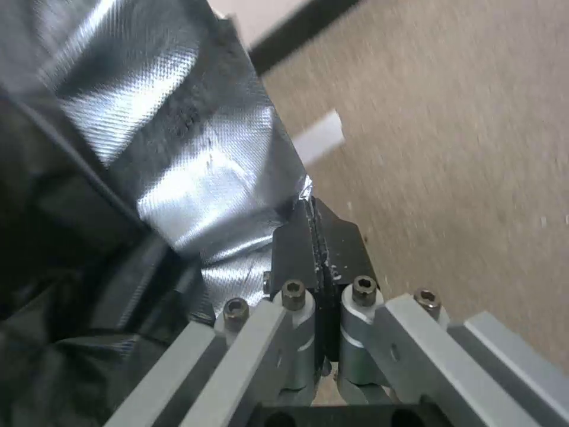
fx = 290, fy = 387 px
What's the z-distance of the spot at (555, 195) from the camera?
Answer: 303 millimeters.
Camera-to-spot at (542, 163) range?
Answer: 317 millimeters.
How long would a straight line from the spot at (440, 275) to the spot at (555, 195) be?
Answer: 131 millimeters.
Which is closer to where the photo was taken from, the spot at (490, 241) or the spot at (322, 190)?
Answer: The spot at (490, 241).
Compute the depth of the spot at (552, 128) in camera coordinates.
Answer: 323 millimeters.
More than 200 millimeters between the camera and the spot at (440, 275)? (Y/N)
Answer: Y.
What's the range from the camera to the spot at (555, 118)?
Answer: 325 millimeters.
